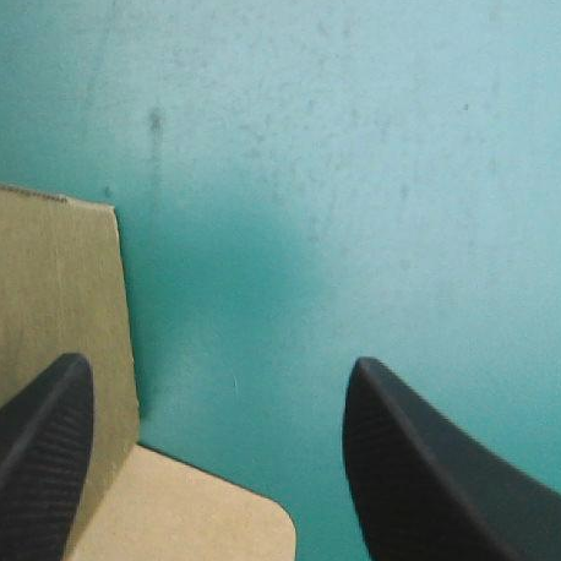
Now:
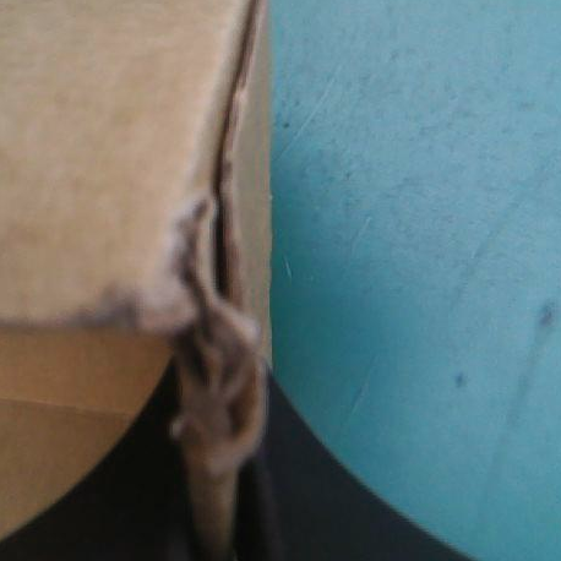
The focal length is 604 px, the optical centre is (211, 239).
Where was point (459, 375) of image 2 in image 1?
[106, 188]
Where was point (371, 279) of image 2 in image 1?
[16, 133]
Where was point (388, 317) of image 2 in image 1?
[39, 160]
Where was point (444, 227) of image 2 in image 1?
[57, 72]
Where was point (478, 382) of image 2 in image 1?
[121, 190]
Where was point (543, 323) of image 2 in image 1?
[153, 127]
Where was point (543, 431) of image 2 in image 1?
[178, 211]
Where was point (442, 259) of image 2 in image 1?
[65, 99]
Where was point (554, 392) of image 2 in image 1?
[177, 178]
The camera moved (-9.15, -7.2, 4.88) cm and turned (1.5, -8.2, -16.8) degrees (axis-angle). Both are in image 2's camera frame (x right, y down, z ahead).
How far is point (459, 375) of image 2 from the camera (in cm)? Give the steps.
Match in image 1: (106, 188)
Lens distortion: small
Corrected for the turn = (106, 188) rotated by (-1.5, 8.2, 16.8) degrees = (209, 189)
Disparity in x = 209 − 459 = -250 px
Pixels from centre = 209 − 211 = -2 px
Depth = (focal length × move right − pixels from centre × move ahead) / disparity = (604 × (-9.15) − (-2) × 4.88) / (-250) = (-5526.6 − (-9.76)) / (-250) = -5516.84 / (-250) = 22.1 cm
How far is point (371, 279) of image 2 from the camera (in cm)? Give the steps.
Match in image 1: (16, 133)
Lens distortion: small
Corrected for the turn = (16, 133) rotated by (-1.5, 8.2, 16.8) degrees = (142, 114)
Disparity in x = 142 − 371 = -229 px
Pixels from centre = 142 − 211 = -69 px
Depth = (focal length × move right − pixels from centre × move ahead) / disparity = (604 × (-9.15) − (-69) × 4.88) / (-229) = (-5526.6 − (-336.72)) / (-229) = -5189.88 / (-229) = 22.7 cm
